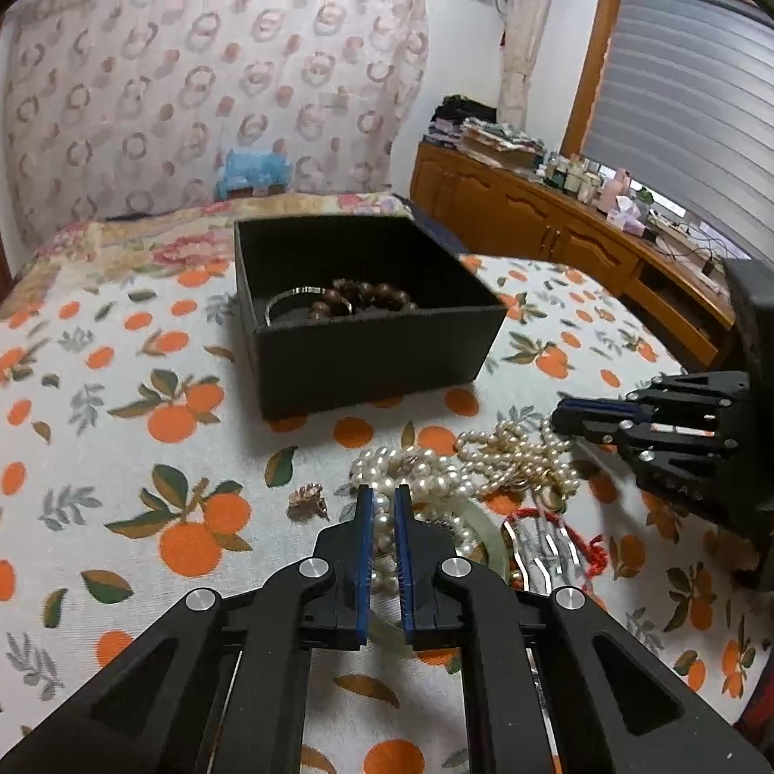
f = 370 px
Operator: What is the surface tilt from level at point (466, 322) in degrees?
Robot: 89 degrees.
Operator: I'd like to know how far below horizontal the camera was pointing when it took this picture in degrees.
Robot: 45 degrees.
